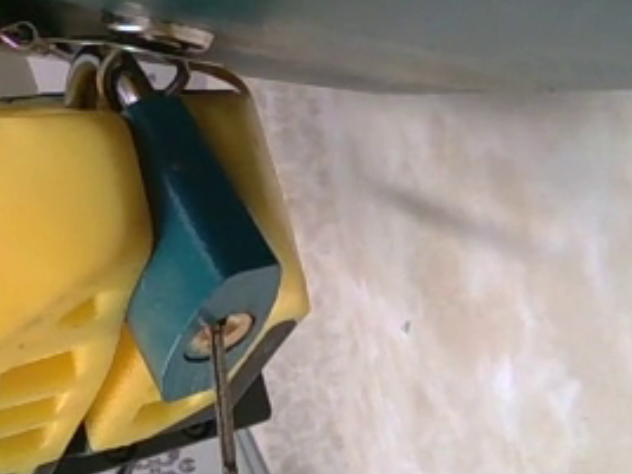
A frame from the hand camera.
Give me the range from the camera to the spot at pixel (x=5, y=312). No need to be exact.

10 cm.

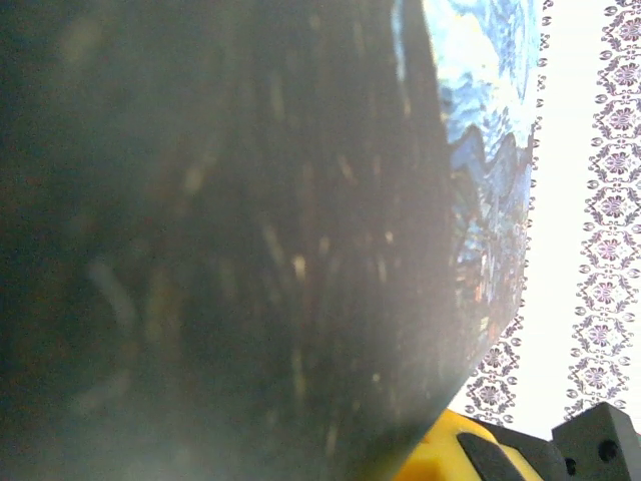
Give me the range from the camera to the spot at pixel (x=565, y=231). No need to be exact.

56 cm.

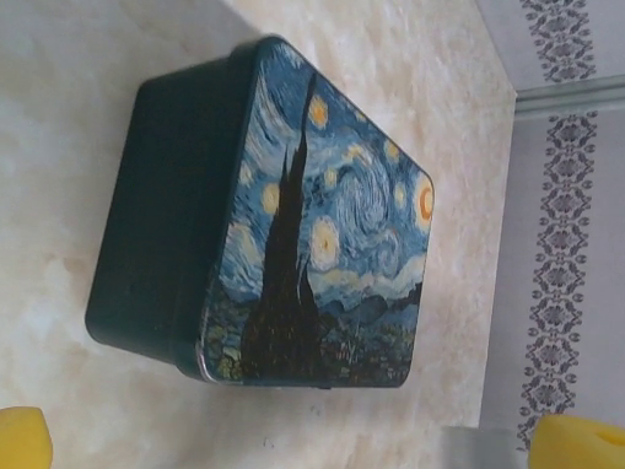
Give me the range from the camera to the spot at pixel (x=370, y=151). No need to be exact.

24 cm.

